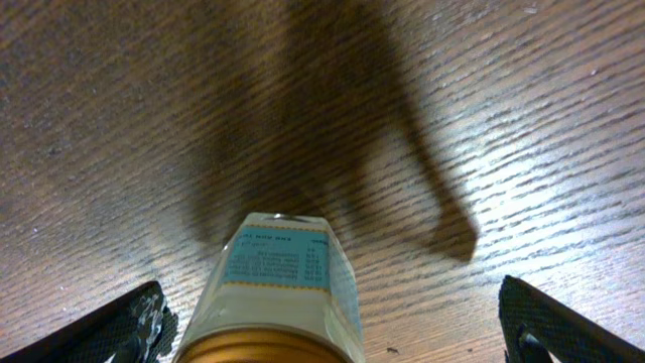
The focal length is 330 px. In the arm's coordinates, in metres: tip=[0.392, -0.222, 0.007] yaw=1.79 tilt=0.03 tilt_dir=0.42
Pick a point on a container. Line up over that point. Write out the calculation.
Container: pixel (276, 313)
Where the gripper would land: (319, 266)
Offset right in the picture ≈ -0.009 m
Offset up in the picture ≈ 0.021 m (measured parallel to the ground, though from here the point appears below the landing spot)
Picture right, in the arm's axes = (cos(yaw), sin(yaw)) = (cos(1.79), sin(1.79)) = (-0.217, 0.976)
Picture up, in the arm's axes = (-sin(yaw), cos(yaw)) = (-0.976, -0.217)
Move = offset right × picture right + offset up × picture up = -0.009 × (-0.217, 0.976) + 0.021 × (-0.976, -0.217) = (-0.019, -0.013) m
Target = tip + move = (0.392, -0.222) + (-0.019, -0.013) = (0.373, -0.235) m
Length of the move = √((-0.019)² + (-0.013)²) = 0.023 m
Lined up to begin with (within 0.02 m)? 0.023 ≥ 0.02, so no
